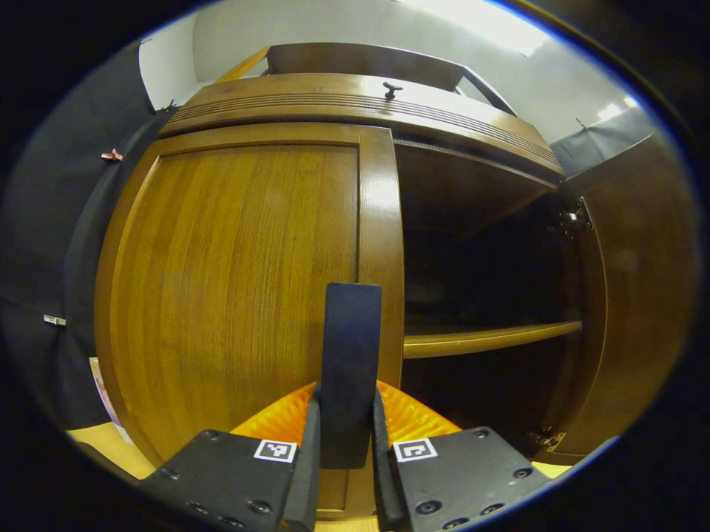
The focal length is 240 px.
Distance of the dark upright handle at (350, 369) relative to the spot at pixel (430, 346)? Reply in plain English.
approx 0.106 m
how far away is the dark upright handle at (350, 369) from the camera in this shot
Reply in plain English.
Somewhere near 0.108 m.
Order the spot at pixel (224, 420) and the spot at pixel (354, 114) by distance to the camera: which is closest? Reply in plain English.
The spot at pixel (224, 420) is nearer.
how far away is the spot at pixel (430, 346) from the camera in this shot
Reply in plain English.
The spot at pixel (430, 346) sits about 0.187 m away.
